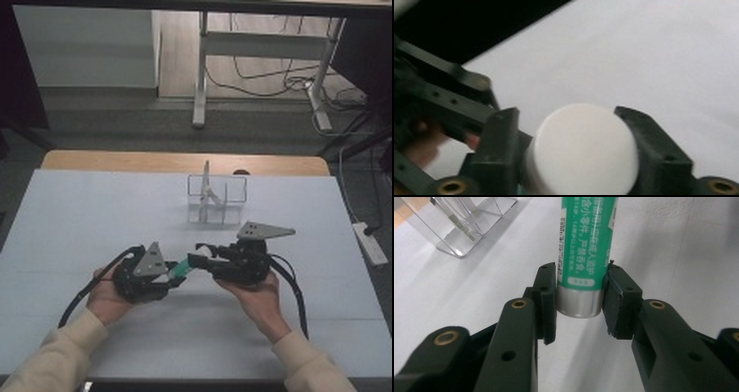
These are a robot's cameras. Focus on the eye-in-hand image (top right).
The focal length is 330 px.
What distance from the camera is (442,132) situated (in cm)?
18.1

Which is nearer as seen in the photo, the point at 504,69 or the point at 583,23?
the point at 504,69

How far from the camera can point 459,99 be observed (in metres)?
0.161

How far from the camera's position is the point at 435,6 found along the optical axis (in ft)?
2.963

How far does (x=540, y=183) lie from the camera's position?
0.262ft

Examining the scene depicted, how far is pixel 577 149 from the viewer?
0.274ft

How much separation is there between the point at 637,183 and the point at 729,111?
0.201m

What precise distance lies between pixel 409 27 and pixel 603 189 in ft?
3.072

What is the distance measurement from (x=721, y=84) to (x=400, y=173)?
252mm

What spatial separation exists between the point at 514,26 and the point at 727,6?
782mm

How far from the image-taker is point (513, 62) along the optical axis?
1.477 ft

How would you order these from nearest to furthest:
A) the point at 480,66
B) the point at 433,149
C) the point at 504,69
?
the point at 433,149 → the point at 504,69 → the point at 480,66

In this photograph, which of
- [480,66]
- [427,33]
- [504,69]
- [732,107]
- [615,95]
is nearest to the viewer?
[732,107]

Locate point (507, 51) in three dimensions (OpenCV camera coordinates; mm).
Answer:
(-89, -68, 483)

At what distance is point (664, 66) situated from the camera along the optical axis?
1.083 ft

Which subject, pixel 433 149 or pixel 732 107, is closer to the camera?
pixel 433 149

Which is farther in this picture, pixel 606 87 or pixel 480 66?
pixel 480 66

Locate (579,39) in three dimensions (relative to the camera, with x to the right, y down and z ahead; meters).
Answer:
(0.015, -0.075, 0.437)

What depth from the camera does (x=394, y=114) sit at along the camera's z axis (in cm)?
15.7

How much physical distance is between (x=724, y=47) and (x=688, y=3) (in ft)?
0.384

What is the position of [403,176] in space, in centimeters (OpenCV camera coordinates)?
(-7.0, 3.4, 13.3)

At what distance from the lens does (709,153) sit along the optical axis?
9.07 inches
